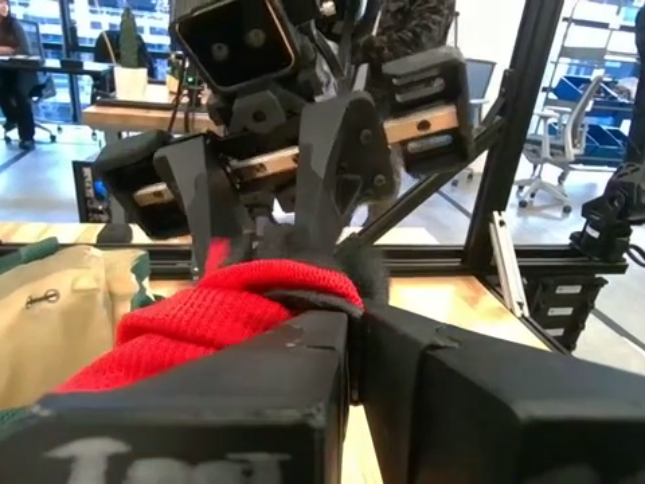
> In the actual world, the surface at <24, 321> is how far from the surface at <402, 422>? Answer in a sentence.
The distance from the surface at <24, 321> to the surface at <402, 422> is 33.0 cm.
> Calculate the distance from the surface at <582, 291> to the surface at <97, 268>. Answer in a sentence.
From the surface at <582, 291> to the surface at <97, 268> it is 71.5 cm.
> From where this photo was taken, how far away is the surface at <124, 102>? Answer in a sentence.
From where the picture was taken, the surface at <124, 102> is about 175.7 cm away.
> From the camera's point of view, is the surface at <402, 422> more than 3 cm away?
Yes.
